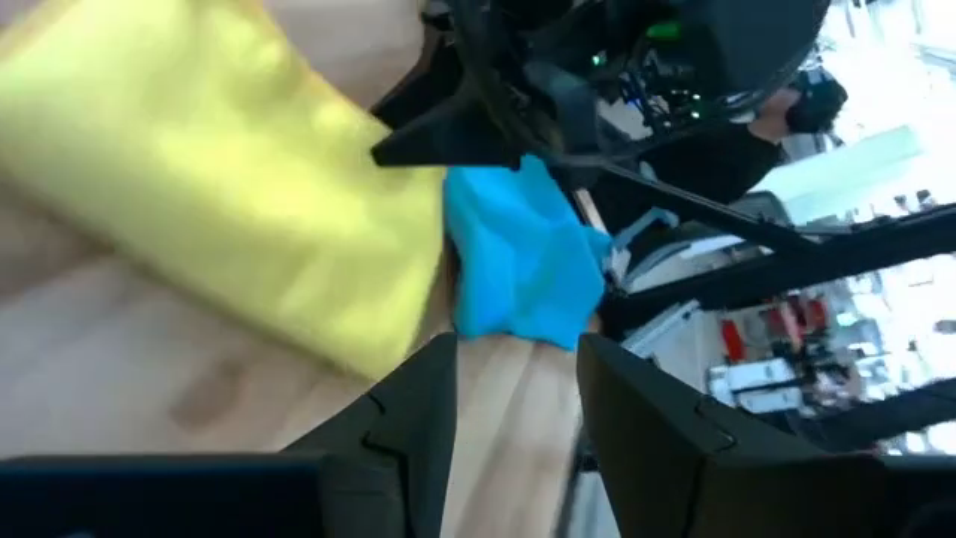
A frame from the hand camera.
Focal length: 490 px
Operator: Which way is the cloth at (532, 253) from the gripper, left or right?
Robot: right
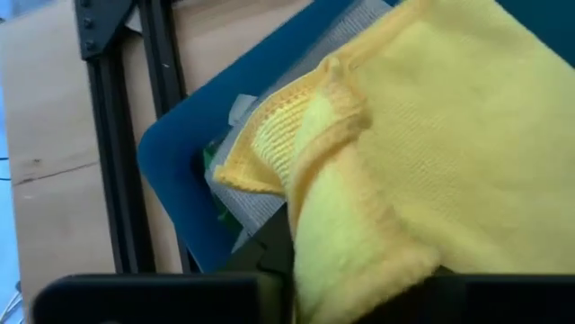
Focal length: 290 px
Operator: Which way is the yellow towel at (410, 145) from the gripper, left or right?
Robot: right
